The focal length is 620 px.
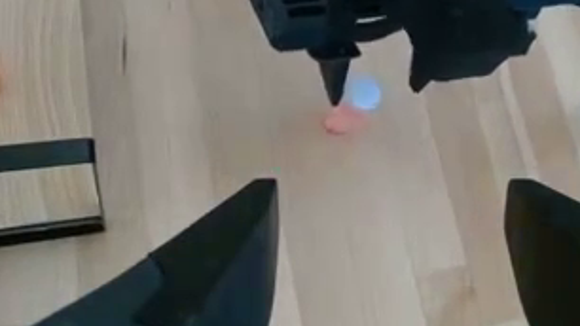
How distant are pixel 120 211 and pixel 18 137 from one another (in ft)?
0.277

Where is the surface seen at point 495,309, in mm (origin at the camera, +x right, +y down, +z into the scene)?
(161, 114, 479)

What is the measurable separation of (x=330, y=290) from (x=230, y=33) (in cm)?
21.3

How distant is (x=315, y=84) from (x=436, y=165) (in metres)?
0.121

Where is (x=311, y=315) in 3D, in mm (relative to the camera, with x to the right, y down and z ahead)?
(16, 106, 441)

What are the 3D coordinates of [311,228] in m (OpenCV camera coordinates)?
(0.017, 0.047, 0.459)

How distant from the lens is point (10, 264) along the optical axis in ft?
1.314

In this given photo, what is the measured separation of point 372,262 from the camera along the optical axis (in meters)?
0.464

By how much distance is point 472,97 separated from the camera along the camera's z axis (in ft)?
1.742

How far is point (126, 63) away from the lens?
45.7cm

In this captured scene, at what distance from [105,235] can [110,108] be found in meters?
0.091

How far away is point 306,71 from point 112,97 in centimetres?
15.1

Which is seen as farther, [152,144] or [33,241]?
[152,144]

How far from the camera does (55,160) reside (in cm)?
37.8

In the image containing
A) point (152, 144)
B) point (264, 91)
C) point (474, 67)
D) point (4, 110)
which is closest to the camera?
point (474, 67)

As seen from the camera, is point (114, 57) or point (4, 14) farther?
point (114, 57)

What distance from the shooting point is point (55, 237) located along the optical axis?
0.405 m

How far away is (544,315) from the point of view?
0.090 m

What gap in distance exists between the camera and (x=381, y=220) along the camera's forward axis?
0.475 metres

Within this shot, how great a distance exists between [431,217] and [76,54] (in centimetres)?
28.9

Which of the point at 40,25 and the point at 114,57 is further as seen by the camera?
the point at 114,57

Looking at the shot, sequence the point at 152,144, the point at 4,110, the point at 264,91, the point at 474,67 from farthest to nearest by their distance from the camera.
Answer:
the point at 264,91, the point at 152,144, the point at 4,110, the point at 474,67

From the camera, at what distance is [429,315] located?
0.463 m
